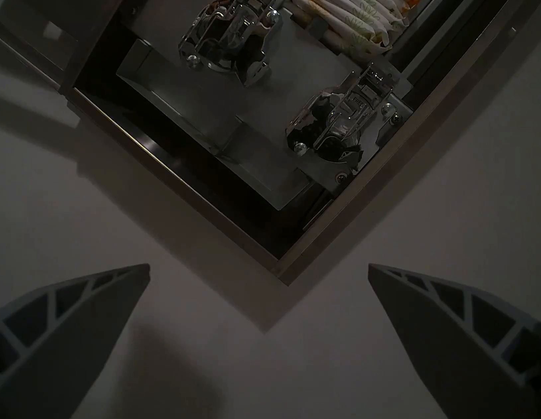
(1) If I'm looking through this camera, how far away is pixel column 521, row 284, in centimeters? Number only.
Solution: 33.7
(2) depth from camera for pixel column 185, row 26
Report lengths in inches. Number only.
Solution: 10.9
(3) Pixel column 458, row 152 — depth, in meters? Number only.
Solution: 0.309
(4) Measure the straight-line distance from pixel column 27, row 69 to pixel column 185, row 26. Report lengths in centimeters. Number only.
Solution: 24.2
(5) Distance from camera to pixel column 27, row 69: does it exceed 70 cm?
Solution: nope
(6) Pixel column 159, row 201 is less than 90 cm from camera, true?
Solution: yep
